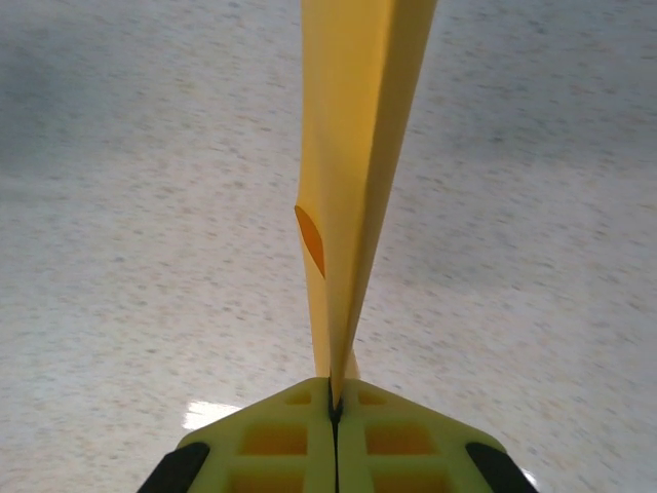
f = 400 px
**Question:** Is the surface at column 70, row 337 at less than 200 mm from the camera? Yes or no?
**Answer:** no

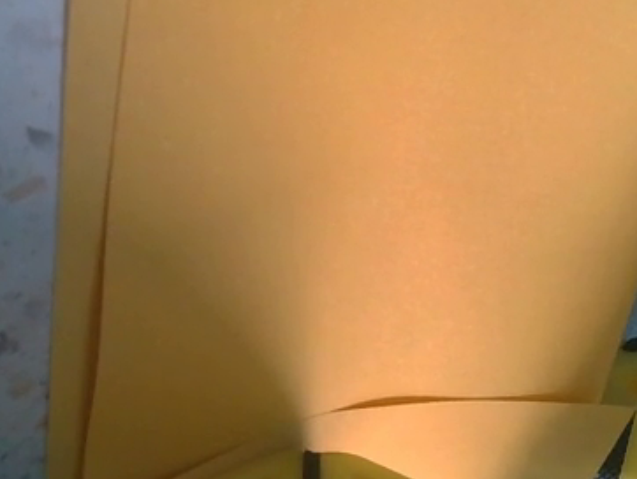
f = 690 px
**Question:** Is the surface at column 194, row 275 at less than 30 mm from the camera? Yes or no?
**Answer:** no

